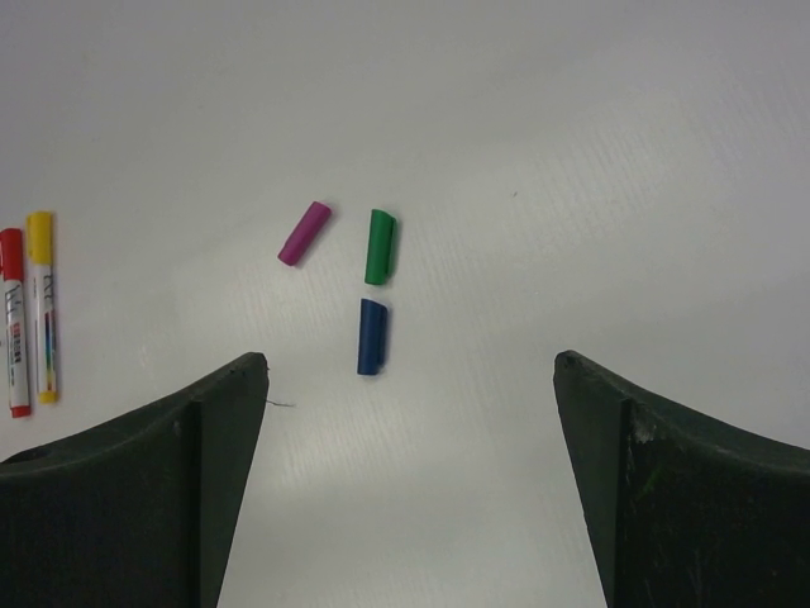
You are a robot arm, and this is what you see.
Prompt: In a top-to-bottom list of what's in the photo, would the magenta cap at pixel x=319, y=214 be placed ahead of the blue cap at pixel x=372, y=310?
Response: yes

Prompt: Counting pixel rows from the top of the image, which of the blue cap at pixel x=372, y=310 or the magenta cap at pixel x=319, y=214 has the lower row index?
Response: the magenta cap

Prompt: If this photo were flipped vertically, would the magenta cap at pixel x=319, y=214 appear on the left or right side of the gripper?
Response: left

